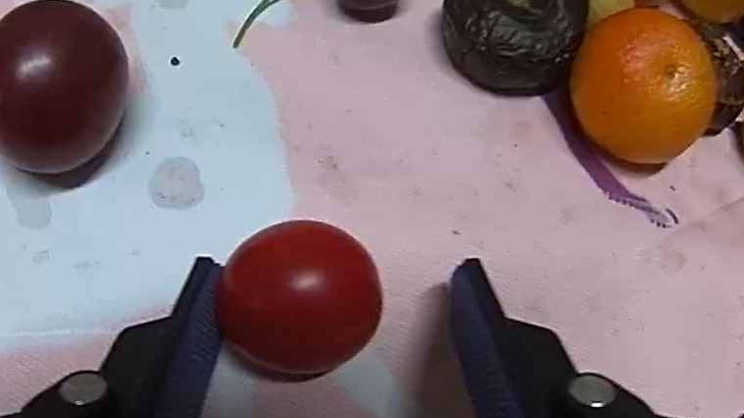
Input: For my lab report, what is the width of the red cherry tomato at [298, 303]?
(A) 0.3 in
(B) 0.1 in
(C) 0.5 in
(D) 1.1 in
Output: D
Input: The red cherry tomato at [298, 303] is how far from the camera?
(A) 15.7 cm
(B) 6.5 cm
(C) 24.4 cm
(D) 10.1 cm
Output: D
